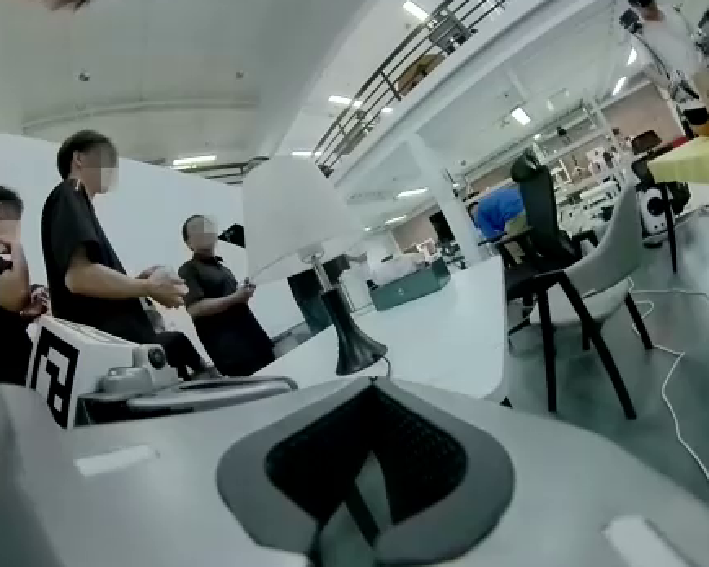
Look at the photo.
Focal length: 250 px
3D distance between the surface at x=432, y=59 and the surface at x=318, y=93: 2.62 meters
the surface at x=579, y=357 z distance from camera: 0.94 meters
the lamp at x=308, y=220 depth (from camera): 0.35 meters
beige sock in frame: N
